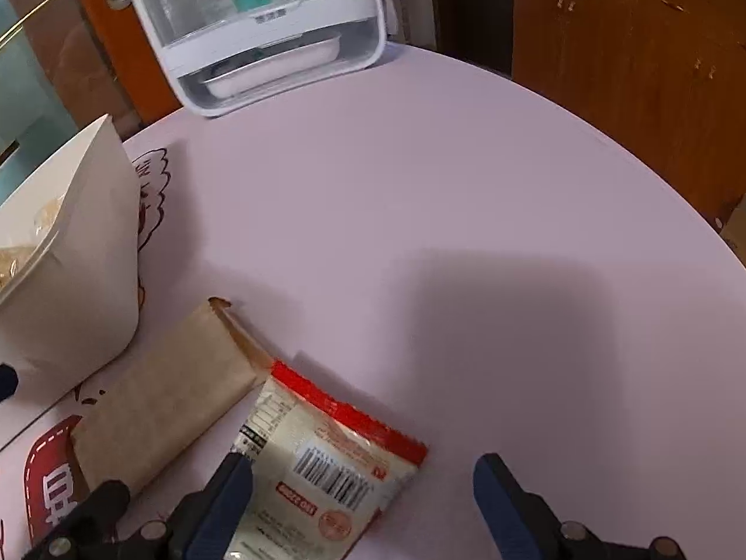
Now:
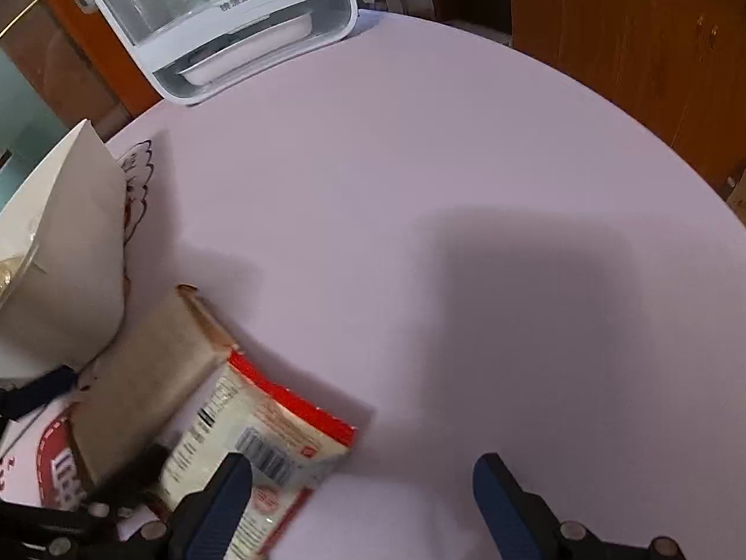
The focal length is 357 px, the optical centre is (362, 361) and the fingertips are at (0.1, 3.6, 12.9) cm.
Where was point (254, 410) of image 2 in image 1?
[314, 428]
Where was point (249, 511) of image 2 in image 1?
[312, 538]
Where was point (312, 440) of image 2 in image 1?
[380, 460]
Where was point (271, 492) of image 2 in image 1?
[344, 517]
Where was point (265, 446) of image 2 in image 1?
[332, 468]
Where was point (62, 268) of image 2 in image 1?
[76, 262]
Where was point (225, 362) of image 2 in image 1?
[268, 378]
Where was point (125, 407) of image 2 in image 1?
[143, 423]
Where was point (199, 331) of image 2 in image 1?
[234, 347]
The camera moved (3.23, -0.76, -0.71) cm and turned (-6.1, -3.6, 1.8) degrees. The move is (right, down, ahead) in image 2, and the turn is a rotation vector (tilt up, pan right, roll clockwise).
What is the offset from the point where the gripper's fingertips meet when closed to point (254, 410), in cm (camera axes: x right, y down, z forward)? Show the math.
Same point in image 1: (314, 428)
Lens distortion: small
With the camera's turn undone = (314, 428) rotated by (6.1, 3.6, -1.8) degrees = (339, 390)
Parallax in x = 339 - 254 = 85 px
Pixels from centre = 339 - 362 = -23 px
Depth = (focal length * move right - pixels from centre * move ahead) / parallax = (357 * 3.23 - (-23) * (-0.71)) / 85 = (1153.11 - 16.33) / 85 = 1136.78 / 85 = 13.4 cm
Right of the camera: about -4.2 cm
Down from the camera: about 1.9 cm
From the fingertips = (right, down, depth) - fingertips = (-4.2, 1.9, 13.4) - (0.1, 3.6, 12.9) = (-4.3, -1.7, 0.5) cm
Is that point where the fingertips would close? maybe
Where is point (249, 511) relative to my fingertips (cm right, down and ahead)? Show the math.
Same point in image 1: (312, 538)
Lens distortion: large, but it has little effect on this depth
With the camera's turn undone = (312, 538) rotated by (6.1, 3.6, -1.8) degrees = (341, 493)
Parallax in x = 341 - 249 = 92 px
Pixels from centre = 341 - 362 = -21 px
Depth = (focal length * move right - pixels from centre * move ahead) / parallax = (357 * 3.23 - (-21) * (-0.71)) / 92 = (1153.11 - 14.91) / 92 = 1138.2 / 92 = 12.4 cm
Right of the camera: about -4.3 cm
Down from the camera: about 5.8 cm
From the fingertips = (right, down, depth) - fingertips = (-4.3, 5.8, 12.4) - (0.1, 3.6, 12.9) = (-4.4, 2.2, -0.5) cm
Is that point where the fingertips would close? no
